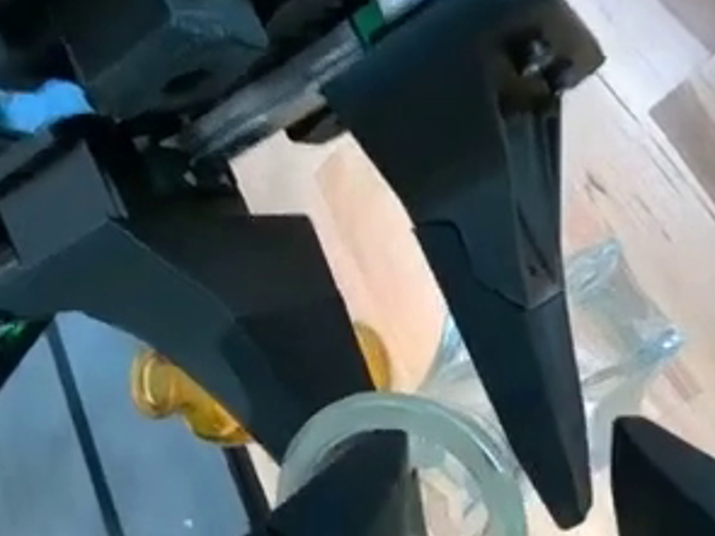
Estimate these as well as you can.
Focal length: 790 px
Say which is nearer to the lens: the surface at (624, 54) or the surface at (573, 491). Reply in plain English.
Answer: Comparing how far the surface at (624, 54) and the surface at (573, 491) are from the camera, the nearer is the surface at (573, 491).
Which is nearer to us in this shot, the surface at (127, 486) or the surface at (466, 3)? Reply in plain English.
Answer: Between the surface at (127, 486) and the surface at (466, 3), the lens is nearest to the surface at (466, 3).
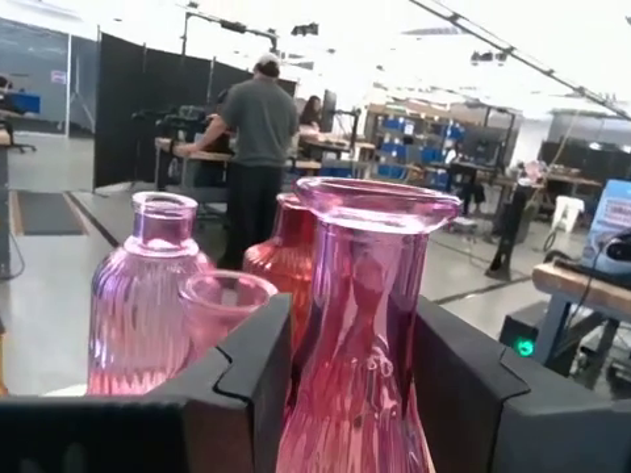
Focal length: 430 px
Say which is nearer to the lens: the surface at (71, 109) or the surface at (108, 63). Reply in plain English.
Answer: Comparing how far the surface at (71, 109) and the surface at (108, 63) are from the camera, the nearer is the surface at (108, 63).
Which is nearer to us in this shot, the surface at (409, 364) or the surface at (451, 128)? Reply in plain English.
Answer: Between the surface at (409, 364) and the surface at (451, 128), the lens is nearest to the surface at (409, 364).
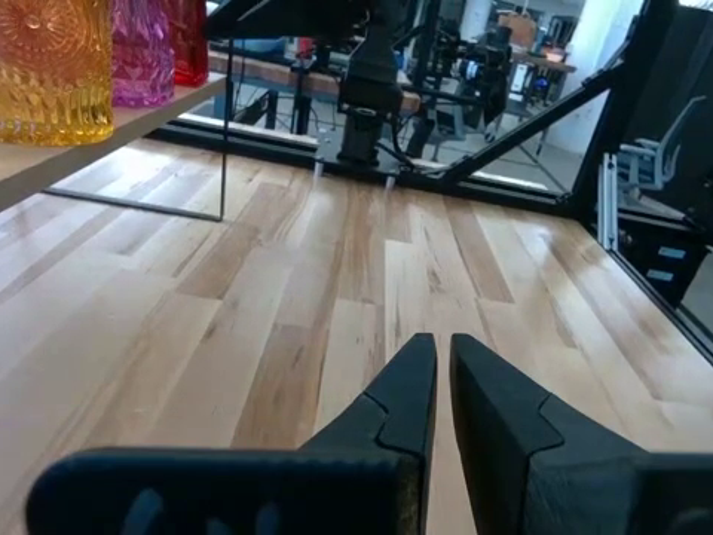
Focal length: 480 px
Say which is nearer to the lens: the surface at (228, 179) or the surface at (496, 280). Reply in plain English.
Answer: Comparing how far the surface at (228, 179) and the surface at (496, 280) are from the camera, the nearer is the surface at (496, 280).
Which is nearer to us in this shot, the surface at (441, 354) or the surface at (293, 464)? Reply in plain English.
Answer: Between the surface at (441, 354) and the surface at (293, 464), the lens is nearest to the surface at (293, 464).
